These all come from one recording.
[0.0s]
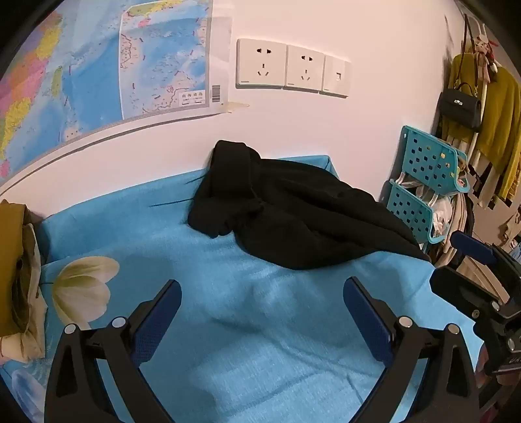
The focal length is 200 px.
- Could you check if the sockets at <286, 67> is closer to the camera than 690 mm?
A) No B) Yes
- B)
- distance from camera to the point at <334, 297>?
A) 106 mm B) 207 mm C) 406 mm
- B)
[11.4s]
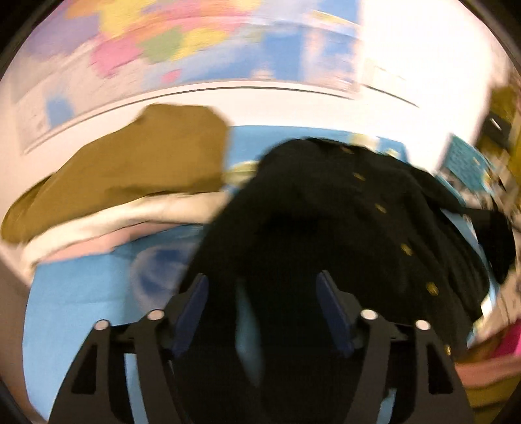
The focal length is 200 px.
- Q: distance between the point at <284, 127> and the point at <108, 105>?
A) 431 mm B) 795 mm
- A)
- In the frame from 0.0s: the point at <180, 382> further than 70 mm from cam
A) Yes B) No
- A)
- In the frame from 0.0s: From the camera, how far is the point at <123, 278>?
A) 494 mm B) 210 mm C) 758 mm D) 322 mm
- B)
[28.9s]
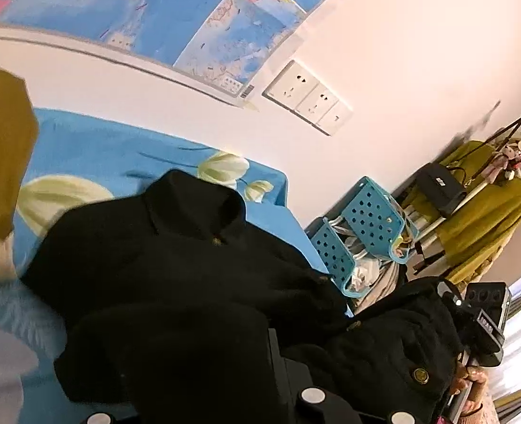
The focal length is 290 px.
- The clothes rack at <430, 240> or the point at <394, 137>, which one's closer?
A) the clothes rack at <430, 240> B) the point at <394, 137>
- B)
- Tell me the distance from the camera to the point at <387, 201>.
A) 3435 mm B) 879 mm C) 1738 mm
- B)
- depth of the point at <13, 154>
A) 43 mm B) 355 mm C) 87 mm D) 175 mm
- D)
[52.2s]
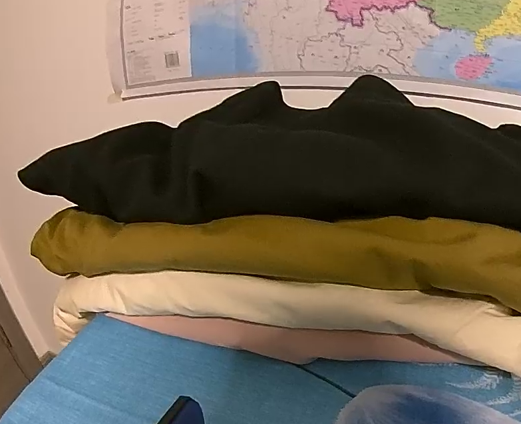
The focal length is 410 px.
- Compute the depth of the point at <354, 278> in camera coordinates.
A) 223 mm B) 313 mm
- A)
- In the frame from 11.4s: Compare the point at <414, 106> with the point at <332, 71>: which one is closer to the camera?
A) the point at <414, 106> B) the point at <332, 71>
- B)
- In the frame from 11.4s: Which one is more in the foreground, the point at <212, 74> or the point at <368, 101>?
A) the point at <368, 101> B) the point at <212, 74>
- B)
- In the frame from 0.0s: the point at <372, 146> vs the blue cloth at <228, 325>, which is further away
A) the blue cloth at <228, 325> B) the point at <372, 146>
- B)
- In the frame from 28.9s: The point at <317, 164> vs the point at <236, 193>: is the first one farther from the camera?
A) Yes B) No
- A)
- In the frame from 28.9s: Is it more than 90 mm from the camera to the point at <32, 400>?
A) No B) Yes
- B)
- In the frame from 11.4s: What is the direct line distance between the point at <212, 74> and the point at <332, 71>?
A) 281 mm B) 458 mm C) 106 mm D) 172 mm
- A)
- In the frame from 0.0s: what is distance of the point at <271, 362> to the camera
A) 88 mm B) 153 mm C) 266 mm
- B)
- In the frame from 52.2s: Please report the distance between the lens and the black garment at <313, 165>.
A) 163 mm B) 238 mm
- B)
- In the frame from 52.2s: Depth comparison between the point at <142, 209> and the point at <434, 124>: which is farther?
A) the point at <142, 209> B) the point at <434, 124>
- A)
